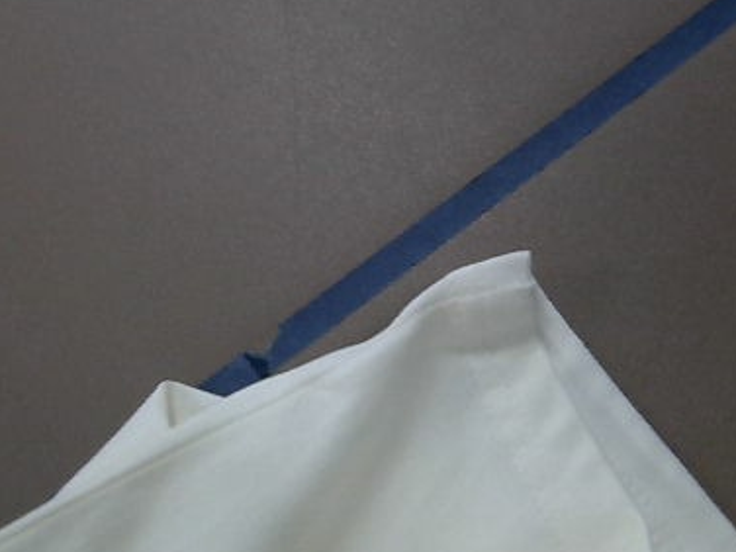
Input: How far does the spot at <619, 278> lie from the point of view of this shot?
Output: 23.2 centimeters
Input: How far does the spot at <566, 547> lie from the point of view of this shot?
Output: 20.5 centimeters
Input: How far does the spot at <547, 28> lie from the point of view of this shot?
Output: 26.8 centimeters
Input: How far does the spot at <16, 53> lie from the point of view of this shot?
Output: 30.1 centimeters
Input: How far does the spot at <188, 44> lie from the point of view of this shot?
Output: 28.9 centimeters
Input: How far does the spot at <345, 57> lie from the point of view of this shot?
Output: 27.6 centimeters
